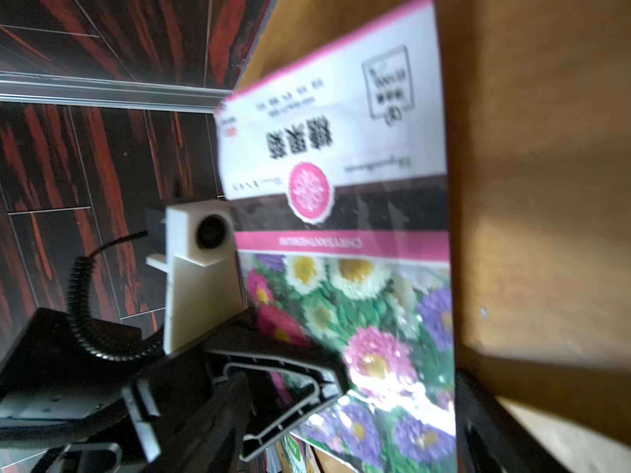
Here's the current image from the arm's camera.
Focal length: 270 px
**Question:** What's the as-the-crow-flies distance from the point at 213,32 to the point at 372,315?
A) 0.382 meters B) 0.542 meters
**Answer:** A

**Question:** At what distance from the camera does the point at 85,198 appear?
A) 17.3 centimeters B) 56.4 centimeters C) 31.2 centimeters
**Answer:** B

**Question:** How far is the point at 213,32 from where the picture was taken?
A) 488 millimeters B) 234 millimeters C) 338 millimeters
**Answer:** C

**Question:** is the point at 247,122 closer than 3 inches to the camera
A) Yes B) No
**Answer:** B

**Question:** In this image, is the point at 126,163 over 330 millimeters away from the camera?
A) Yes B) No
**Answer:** A

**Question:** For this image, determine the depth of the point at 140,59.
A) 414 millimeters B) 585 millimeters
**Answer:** A

